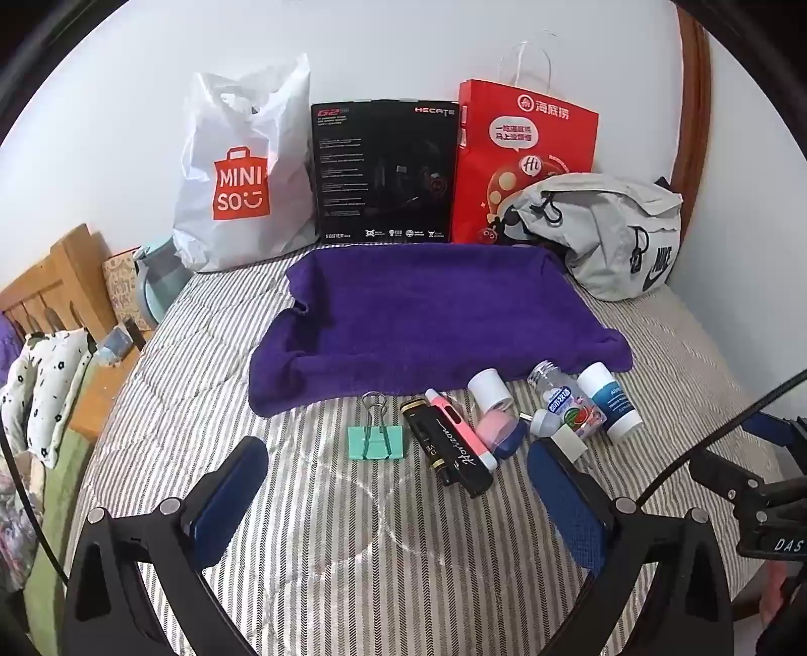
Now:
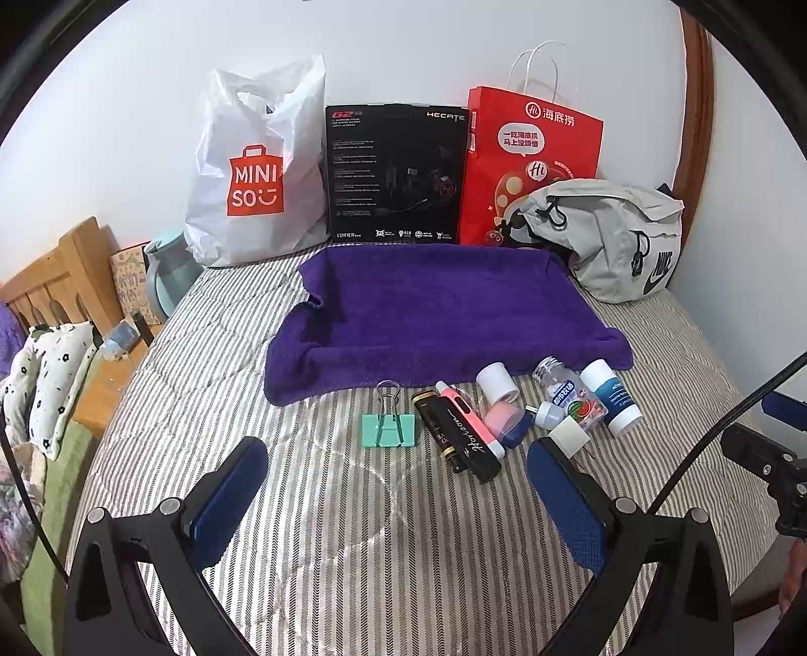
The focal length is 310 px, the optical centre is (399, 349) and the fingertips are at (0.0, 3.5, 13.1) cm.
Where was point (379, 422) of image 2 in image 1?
[365, 434]
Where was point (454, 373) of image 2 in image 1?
[446, 379]
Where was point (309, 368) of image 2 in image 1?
[295, 378]
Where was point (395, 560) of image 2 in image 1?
[383, 576]
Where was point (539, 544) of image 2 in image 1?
[533, 557]
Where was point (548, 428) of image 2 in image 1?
[543, 436]
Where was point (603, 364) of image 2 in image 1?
[601, 367]
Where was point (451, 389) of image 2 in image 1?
[441, 398]
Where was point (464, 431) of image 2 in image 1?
[454, 443]
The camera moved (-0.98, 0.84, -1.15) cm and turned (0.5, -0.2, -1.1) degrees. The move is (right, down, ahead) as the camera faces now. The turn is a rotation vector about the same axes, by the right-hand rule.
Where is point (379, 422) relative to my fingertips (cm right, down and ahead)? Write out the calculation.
Match in image 1: (365, 434)
Lens distortion: small
Corrected for the turn = (365, 434) rotated by (-0.5, 0.2, 1.1) degrees = (364, 436)
Parallax in x = 364 - 379 = -15 px
Pixels from centre = 364 - 399 = -35 px
Depth = (focal length * move right - pixels from centre * move ahead) / parallax = (310 * (-0.98) - (-35) * (-1.15)) / (-15) = (-303.8 - 40.25) / (-15) = -344.05 / (-15) = 22.9 cm
Right of the camera = (x - centre x) * depth / focal length = (379 - 399) * 22.9 / 310 = -1.5 cm
Down from the camera = (y - centre y) * depth / focal length = (422 - 349) * 22.9 / 310 = 5.4 cm
From the fingertips = (right, down, depth) - fingertips = (-1.5, 5.4, 22.9) - (0.0, 3.5, 13.1) = (-1.5, 1.9, 9.8) cm
If I closed now, would that point be between the fingertips? no
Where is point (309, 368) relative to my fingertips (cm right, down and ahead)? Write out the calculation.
Match in image 1: (295, 378)
Lens distortion: too large to triangulate
Depth ~ 26.3 cm
Right of the camera ~ -7.9 cm
Down from the camera ~ 1.7 cm
From the fingertips = (right, down, depth) - fingertips = (-7.9, 1.7, 26.3) - (0.0, 3.5, 13.1) = (-7.9, -1.8, 13.2) cm
If I closed now, would that point be between the fingertips? no
